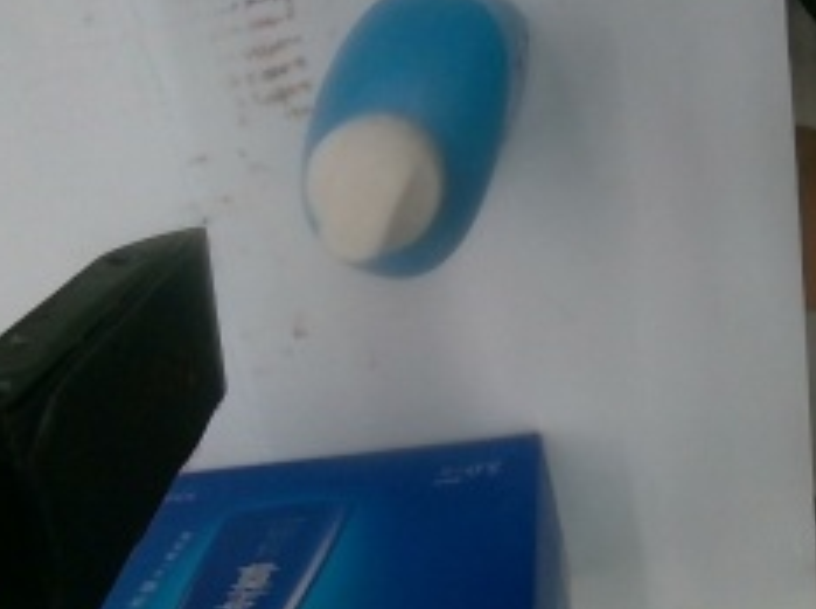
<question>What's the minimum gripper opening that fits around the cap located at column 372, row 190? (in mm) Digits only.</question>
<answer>33</answer>
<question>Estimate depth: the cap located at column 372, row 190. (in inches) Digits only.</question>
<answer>7.1</answer>
